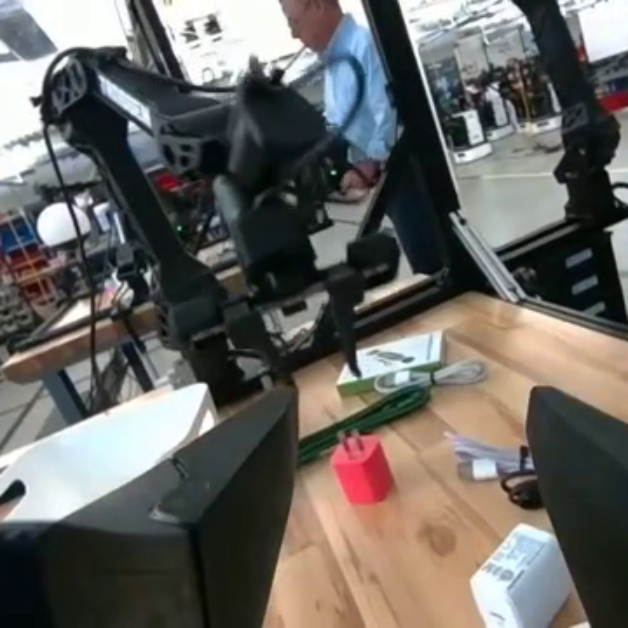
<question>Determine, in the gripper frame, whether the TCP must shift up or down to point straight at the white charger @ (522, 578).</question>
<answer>down</answer>
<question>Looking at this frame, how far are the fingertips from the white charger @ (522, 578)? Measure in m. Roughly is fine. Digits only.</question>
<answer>0.20</answer>
